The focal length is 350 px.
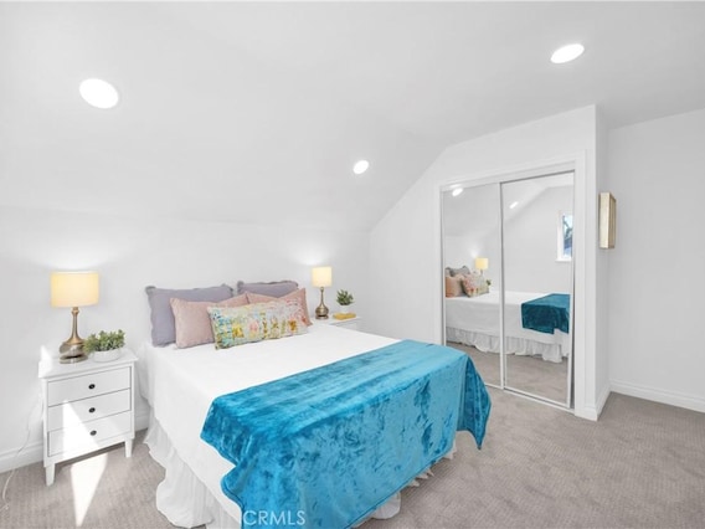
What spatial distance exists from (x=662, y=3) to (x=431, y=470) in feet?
9.07

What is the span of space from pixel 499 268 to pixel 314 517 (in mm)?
2681

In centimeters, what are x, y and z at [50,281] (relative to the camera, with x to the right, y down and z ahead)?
(-202, 11, 235)

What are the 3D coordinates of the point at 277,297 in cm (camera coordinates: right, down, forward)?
(-70, 31, 326)

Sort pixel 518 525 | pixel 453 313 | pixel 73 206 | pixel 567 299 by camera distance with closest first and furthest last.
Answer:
pixel 518 525 → pixel 73 206 → pixel 567 299 → pixel 453 313

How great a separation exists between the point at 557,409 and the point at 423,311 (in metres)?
1.58

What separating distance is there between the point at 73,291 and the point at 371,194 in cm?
279

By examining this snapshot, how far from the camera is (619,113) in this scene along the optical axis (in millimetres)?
2926

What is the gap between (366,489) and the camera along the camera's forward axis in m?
1.59

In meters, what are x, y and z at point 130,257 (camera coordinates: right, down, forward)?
(-1.71, -0.05, 2.72)

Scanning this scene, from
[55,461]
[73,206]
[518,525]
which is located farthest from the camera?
[73,206]

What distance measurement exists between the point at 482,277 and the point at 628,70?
6.37 feet

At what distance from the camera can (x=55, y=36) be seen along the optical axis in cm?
162

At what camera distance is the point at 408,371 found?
195 cm

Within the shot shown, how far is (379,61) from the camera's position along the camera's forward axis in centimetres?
212

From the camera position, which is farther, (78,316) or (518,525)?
(78,316)

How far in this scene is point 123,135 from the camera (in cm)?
217

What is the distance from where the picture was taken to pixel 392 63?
2.15 metres

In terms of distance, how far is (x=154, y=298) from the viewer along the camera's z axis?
2.66 meters

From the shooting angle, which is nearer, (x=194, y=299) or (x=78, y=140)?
(x=78, y=140)

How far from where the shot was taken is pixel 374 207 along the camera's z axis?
4.20 meters

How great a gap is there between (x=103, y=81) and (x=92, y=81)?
5 cm

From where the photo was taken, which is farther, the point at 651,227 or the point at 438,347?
the point at 651,227
